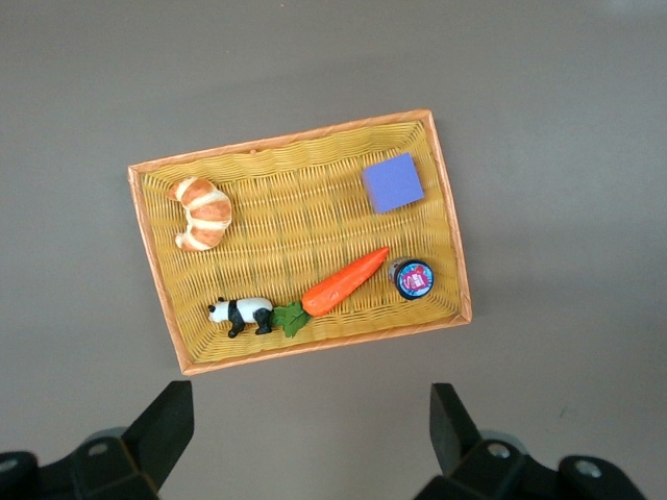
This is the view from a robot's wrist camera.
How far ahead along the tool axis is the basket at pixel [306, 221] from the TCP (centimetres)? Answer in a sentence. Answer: The forward distance from the fingertips along the tool axis to the basket is 42.3 cm.
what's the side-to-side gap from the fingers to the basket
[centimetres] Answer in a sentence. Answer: The side offset from the fingertips to the basket works out to 3.3 cm left.
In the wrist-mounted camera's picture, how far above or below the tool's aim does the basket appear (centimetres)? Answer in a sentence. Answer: The TCP, moving up or down in the tool frame to center on the basket, needs to go 7.3 cm up.
